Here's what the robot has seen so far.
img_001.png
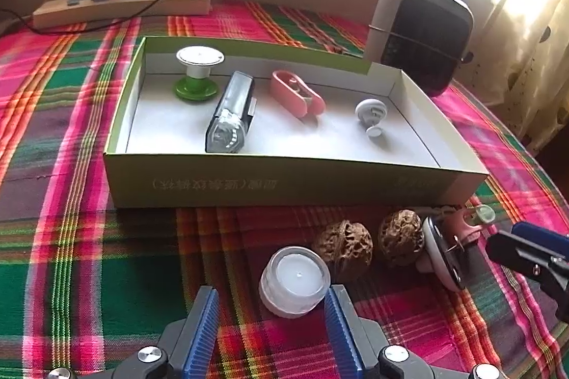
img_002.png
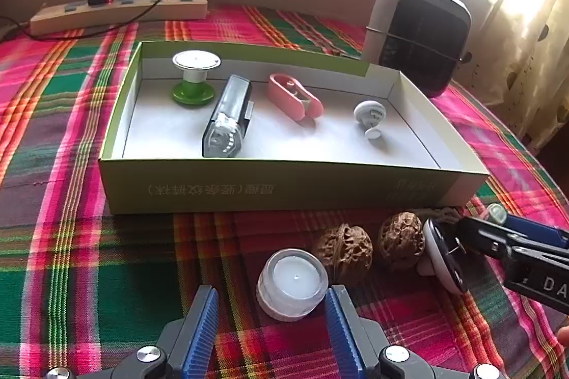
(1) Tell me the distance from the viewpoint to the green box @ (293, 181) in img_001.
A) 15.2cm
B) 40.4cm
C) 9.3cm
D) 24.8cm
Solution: A
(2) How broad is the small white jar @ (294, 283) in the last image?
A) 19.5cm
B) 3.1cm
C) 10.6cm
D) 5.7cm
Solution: B
